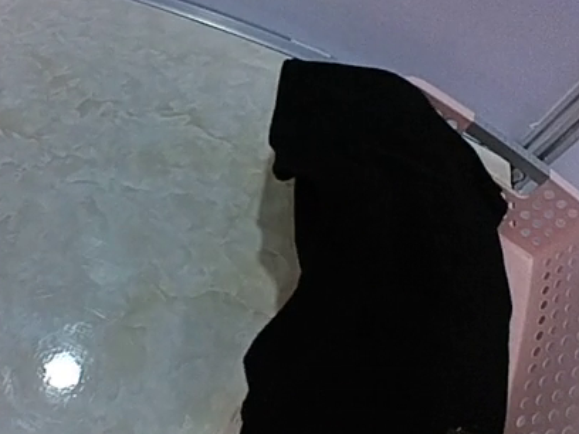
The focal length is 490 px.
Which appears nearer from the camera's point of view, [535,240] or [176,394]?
[176,394]

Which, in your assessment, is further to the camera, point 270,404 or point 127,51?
point 127,51

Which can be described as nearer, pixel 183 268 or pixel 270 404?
pixel 270 404

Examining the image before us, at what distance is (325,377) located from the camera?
0.205 m

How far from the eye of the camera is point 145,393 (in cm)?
25.9

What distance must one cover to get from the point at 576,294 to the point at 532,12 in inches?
9.79

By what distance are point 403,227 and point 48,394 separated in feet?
0.715

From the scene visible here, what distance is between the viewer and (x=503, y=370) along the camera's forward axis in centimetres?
26.5

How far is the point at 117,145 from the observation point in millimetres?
333

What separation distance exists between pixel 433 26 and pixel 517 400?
0.332 m

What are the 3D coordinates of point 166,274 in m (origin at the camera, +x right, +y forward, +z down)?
(-0.078, 0.299, 0.037)

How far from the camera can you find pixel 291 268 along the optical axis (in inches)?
13.05

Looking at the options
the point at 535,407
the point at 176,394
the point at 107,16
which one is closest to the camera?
the point at 176,394

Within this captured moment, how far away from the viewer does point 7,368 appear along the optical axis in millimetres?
237

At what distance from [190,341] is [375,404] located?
0.124m

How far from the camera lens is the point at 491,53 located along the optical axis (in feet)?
1.407

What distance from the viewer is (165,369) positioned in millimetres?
270

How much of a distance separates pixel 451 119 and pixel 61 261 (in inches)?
11.97

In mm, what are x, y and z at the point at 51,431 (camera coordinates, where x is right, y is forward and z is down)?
(-130, 229, 122)

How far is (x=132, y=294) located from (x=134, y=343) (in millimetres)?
32

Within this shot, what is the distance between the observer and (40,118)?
322 millimetres

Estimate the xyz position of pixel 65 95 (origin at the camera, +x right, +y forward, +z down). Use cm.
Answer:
(-17.1, 33.9, -9.5)

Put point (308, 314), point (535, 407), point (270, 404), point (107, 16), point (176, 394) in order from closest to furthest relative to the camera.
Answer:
point (270, 404), point (308, 314), point (176, 394), point (535, 407), point (107, 16)
